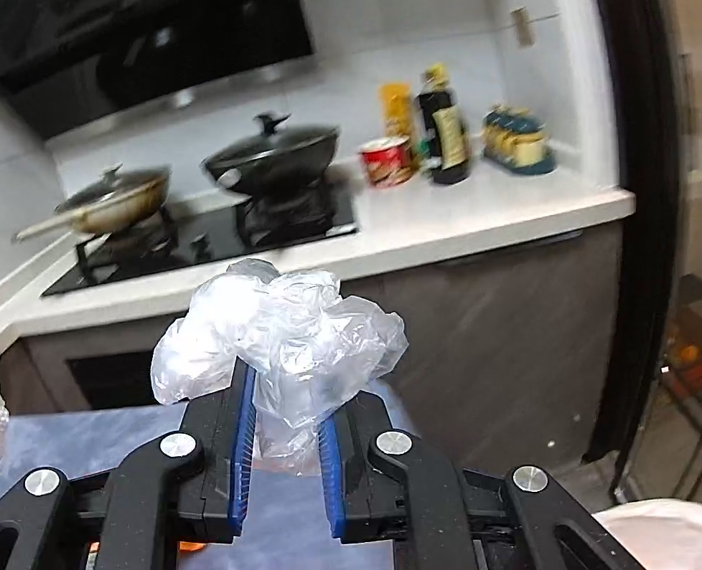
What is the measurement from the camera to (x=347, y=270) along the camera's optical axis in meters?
0.757

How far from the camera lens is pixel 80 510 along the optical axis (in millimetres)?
61

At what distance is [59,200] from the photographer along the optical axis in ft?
3.920

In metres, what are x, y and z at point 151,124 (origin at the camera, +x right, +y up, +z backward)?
(-0.581, 0.474, -1.162)

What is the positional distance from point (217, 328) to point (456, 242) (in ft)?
2.211

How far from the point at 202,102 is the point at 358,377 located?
124.9 centimetres

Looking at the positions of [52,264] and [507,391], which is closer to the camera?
[507,391]

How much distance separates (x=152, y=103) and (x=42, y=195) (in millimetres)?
453

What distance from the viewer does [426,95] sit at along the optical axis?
0.931 metres

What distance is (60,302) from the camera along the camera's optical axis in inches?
32.28

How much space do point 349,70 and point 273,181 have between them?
0.480 metres

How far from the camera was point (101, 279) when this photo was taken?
2.930 ft

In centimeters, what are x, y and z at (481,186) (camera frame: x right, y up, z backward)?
(29.8, 21.7, -96.2)

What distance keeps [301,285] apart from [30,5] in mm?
1095

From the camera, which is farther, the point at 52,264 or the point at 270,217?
the point at 52,264

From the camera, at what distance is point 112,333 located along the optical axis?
0.807 metres

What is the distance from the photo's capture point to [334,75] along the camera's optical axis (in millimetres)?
1143

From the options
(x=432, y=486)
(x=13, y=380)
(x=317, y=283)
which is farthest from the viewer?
(x=13, y=380)

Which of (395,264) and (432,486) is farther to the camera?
(395,264)

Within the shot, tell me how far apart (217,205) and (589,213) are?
3.291 ft

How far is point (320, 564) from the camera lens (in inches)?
13.02

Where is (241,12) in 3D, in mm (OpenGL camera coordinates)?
(-251, 668, -923)

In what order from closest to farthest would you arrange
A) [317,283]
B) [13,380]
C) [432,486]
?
[432,486] < [317,283] < [13,380]
